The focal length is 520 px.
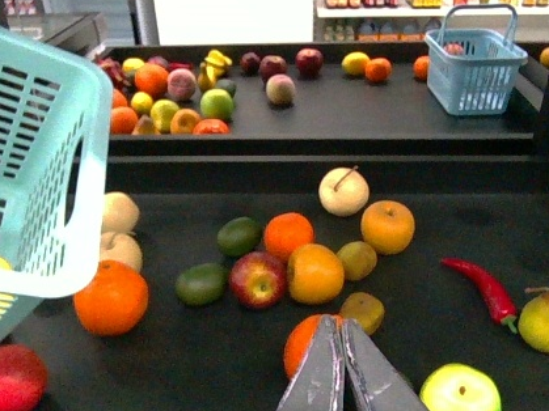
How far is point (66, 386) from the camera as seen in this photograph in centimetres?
63.8

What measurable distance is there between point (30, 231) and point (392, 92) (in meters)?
1.239

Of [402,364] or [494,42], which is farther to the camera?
[494,42]

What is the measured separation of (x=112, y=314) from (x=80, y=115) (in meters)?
0.256

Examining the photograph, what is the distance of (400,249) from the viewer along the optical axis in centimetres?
83.5

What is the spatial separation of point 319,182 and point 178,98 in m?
0.724

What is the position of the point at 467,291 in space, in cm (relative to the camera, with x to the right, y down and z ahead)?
(28.5, 12.7, 75.9)

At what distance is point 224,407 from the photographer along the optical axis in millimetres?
602

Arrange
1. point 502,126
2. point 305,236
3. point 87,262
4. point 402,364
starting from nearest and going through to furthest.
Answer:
point 87,262, point 402,364, point 305,236, point 502,126

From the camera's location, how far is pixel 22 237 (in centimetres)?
62.3

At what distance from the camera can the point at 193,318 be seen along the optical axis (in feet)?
2.409

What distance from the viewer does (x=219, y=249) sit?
87.9cm

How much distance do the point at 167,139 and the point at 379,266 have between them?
0.557m

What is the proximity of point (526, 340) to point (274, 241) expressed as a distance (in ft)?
1.252

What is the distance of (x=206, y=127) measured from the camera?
1236mm

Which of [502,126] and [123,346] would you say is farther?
[502,126]

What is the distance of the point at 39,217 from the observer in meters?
0.581

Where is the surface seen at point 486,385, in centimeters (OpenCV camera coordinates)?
(22.5, 19.1, 53.8)

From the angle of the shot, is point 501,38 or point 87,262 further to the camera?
point 501,38

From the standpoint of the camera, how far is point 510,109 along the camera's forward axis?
4.622 feet

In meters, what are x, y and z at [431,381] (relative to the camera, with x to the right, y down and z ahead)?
(0.171, 0.191, 0.554)

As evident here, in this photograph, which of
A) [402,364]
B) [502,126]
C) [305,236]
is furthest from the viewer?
[502,126]

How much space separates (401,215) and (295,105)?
762mm
